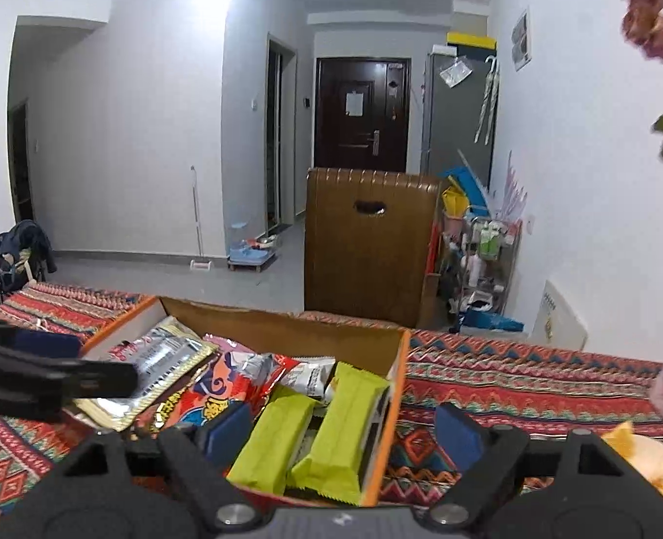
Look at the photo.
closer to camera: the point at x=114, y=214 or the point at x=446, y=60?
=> It looks like the point at x=446, y=60 is nearer.
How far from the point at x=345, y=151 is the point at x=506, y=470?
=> approx 4.698 m
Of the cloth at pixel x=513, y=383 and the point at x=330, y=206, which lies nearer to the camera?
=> The cloth at pixel x=513, y=383.
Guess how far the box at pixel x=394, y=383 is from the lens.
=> 0.299 m or so.
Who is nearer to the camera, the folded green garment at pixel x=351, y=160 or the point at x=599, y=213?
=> I can't see the folded green garment here.
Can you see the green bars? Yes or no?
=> Yes
